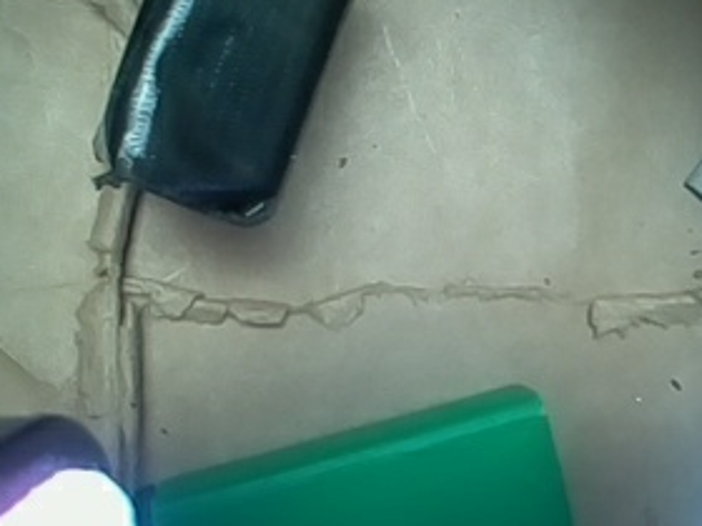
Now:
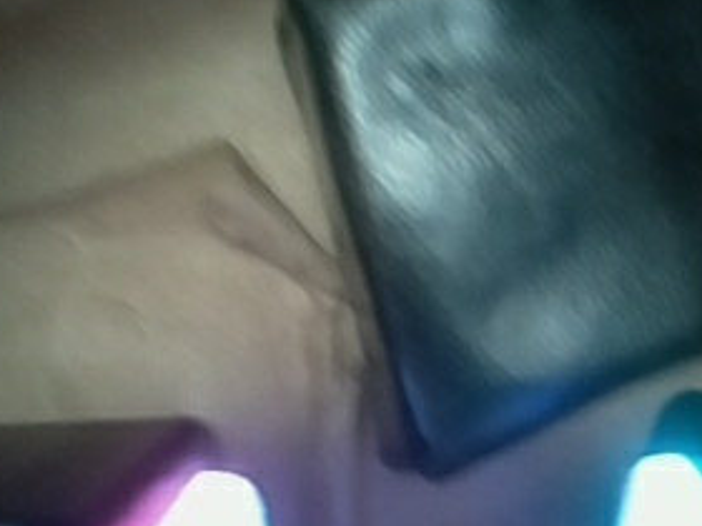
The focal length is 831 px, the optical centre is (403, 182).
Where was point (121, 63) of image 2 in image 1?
out of view
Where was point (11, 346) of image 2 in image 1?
out of view
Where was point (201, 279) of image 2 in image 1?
[74, 33]
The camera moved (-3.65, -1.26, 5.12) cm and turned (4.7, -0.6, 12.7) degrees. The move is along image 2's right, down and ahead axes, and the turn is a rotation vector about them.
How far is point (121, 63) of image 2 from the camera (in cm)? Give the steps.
Match in image 1: out of view, so can't triangulate
Depth ≈ 9.9 cm
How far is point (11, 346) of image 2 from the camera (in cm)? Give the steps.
Match in image 1: out of view, so can't triangulate
Depth ≈ 9.4 cm
